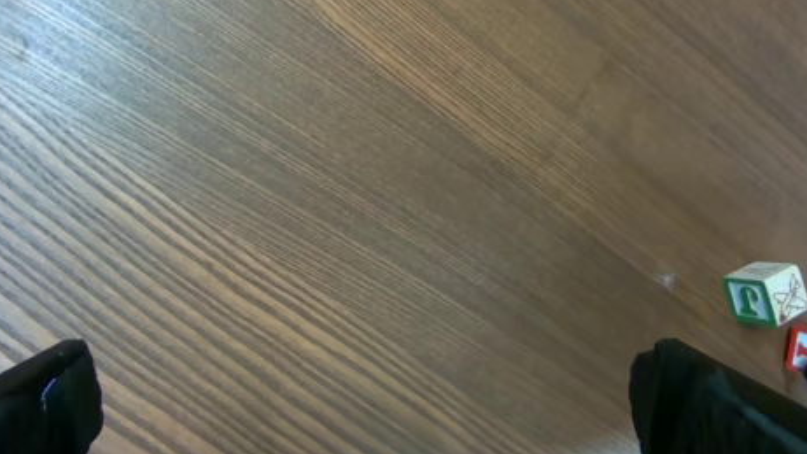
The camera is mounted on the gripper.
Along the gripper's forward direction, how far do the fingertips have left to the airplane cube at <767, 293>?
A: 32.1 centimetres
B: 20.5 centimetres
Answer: B
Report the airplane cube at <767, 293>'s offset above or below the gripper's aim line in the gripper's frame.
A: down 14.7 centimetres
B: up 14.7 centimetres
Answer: A
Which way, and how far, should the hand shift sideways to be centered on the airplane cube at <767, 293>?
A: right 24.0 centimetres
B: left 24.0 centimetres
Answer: A
